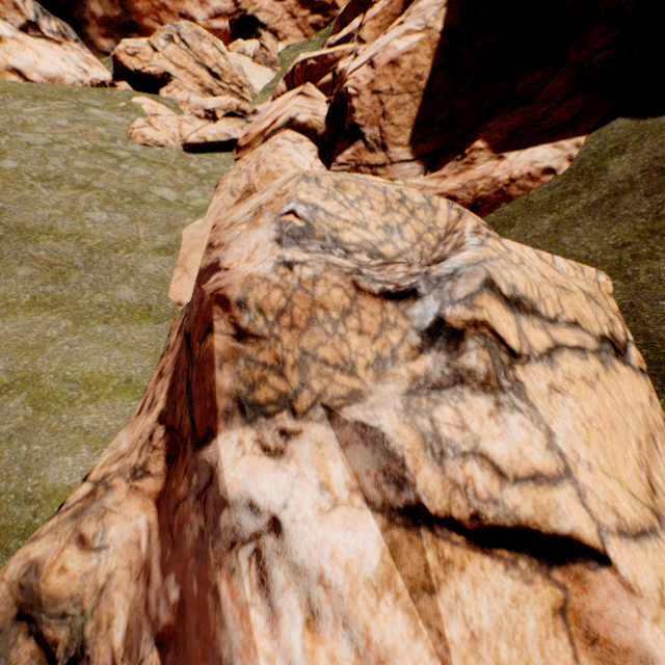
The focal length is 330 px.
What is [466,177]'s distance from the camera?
1193 centimetres

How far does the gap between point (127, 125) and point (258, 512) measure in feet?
73.7

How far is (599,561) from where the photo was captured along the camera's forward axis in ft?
9.75

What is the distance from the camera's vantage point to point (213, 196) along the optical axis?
51.8 feet

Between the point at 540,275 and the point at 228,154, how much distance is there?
728 inches

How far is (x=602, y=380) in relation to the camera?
4.73m

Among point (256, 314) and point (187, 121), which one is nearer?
point (256, 314)

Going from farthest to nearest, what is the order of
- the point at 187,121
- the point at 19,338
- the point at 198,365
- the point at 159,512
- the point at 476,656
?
1. the point at 187,121
2. the point at 19,338
3. the point at 159,512
4. the point at 198,365
5. the point at 476,656

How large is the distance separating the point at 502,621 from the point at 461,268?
3.53m

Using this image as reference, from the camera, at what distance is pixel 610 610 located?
2.88 m

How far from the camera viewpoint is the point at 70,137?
1573cm

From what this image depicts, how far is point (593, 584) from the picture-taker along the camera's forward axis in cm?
295

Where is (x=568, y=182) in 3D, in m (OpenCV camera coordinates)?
(7.21, -4.58, 10.14)

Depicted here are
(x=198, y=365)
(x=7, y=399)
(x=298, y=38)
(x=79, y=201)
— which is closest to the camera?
(x=198, y=365)

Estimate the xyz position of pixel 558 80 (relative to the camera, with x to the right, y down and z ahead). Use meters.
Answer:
(7.98, -8.89, 11.73)

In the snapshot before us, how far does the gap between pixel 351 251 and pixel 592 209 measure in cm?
848

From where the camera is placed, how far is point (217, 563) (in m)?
3.30

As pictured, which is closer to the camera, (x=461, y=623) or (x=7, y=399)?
(x=461, y=623)

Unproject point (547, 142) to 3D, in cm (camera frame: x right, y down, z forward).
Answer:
(717, -634, 1111)

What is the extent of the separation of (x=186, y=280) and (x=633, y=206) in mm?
13771

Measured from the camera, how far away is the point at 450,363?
364 cm

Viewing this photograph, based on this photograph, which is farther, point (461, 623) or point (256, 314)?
point (256, 314)

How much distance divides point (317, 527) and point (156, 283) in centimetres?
1166
